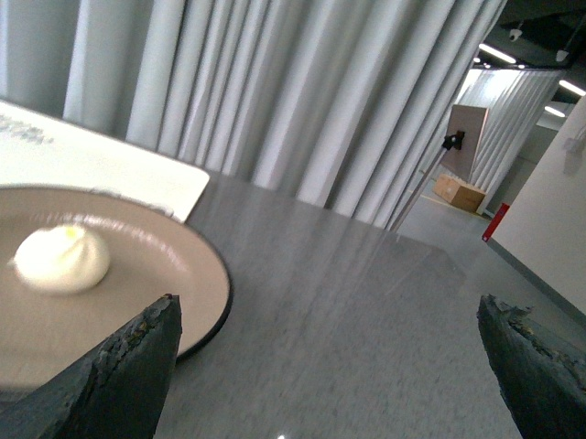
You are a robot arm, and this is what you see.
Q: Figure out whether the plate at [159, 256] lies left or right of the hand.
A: left
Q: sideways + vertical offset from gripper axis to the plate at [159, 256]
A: You'd move 12.8 cm left and 11.9 cm down.
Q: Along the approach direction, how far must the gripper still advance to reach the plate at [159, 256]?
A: Around 19.2 cm forward.
